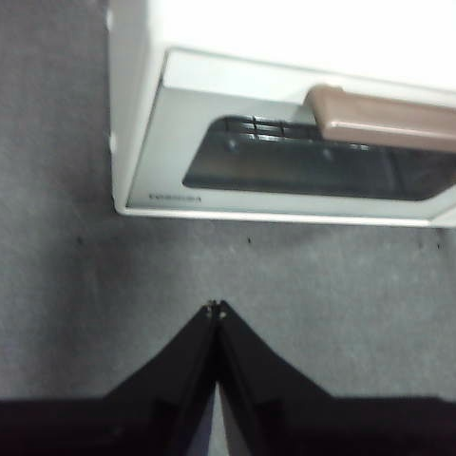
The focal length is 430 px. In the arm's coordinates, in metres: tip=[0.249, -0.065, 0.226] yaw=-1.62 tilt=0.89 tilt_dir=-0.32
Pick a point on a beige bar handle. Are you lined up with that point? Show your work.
Beige bar handle: pixel (351, 118)
Spot straight below the gripper: (124, 409)
Error right in the picture ≈ 0.075 m
Error up in the picture ≈ 0.115 m
Picture right, in the arm's axes = (cos(yaw), sin(yaw)) = (cos(-1.62), sin(-1.62)) = (-0.049, -0.999)
Picture up, in the arm's axes = (-sin(yaw), cos(yaw)) = (0.999, -0.049)
Move = error right · picture right + error up · picture up = 0.075 · (-0.049, -0.999) + 0.115 · (0.999, -0.049) = (0.111, -0.081) m
New position = tip + move = (0.249, -0.065) + (0.111, -0.081) = (0.360, -0.146) m
Distance to move = √(0.111² + (-0.081)²) = 0.137 m
Lined up (within 0.02 m)? 0.137 ≥ 0.02, so no
